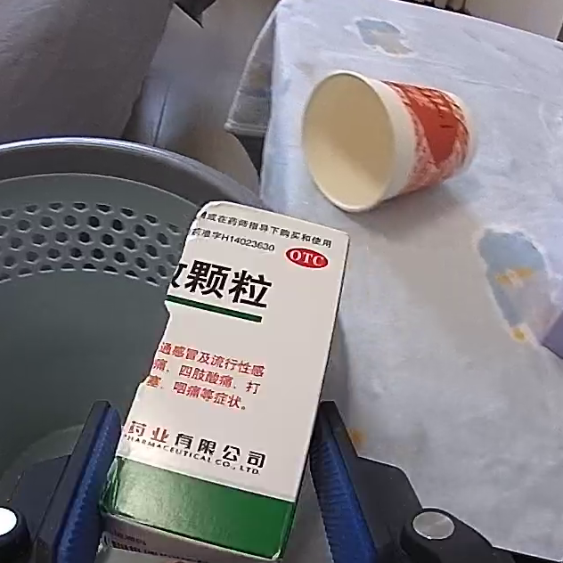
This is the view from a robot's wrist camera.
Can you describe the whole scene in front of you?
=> My gripper is holding a white and green cardboard medicine box with Chinese text and a red OTC mark, and its left edge looks torn. Behind it on the left is a grey-green bin with a perforated band inside. To the right, a red and white paper cup lies on its side on a table covered with a pale patterned cloth.
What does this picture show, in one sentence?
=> It shows a gripper holding a white and green medicine box beside a bin, with a paper cup tipped over on a cloth-covered table.
